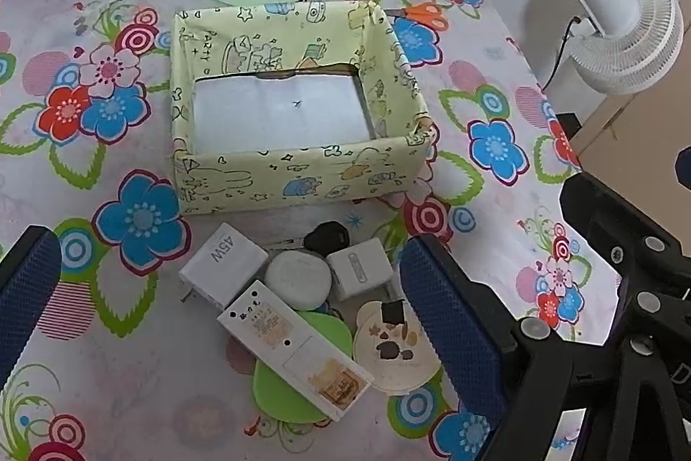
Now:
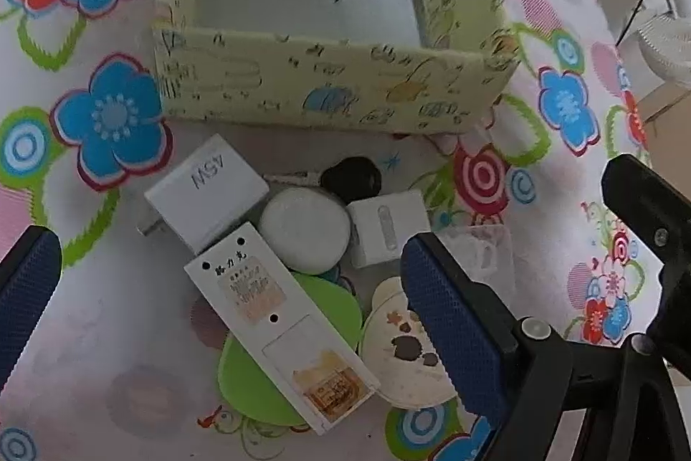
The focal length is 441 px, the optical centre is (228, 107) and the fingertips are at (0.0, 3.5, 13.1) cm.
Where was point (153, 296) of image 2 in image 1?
[194, 344]
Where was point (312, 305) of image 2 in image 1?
[313, 330]
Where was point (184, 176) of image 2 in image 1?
[206, 255]
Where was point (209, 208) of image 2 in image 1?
[228, 275]
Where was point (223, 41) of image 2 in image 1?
[225, 161]
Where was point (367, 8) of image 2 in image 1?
[321, 107]
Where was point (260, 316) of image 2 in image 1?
[277, 342]
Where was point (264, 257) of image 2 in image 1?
[273, 301]
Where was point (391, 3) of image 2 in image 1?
[339, 99]
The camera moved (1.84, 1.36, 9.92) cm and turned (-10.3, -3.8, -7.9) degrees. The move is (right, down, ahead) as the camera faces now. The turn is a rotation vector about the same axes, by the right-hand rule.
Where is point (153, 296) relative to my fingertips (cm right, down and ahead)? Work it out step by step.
In image 1: (194, 344)
Lens distortion: too large to triangulate
Depth by eye ≈ 23.6 cm
Right of the camera ≈ -4.4 cm
Down from the camera ≈ 10.9 cm
From the fingertips = (right, down, depth) − fingertips = (-4.4, 10.9, 23.6) − (0.0, 3.5, 13.1) = (-4.4, 7.4, 10.5) cm
If I closed now, would that point be between the fingertips? no
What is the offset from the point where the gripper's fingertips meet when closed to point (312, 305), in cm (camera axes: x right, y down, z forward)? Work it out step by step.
In image 1: (313, 330)
Lens distortion: too large to triangulate
Depth by eye ≈ 21.0 cm
Right of the camera ≈ 4.4 cm
Down from the camera ≈ 10.3 cm
From the fingertips = (right, down, depth) − fingertips = (4.4, 10.3, 21.0) − (0.0, 3.5, 13.1) = (4.4, 6.8, 7.9) cm
If I closed now, would that point be between the fingertips? no
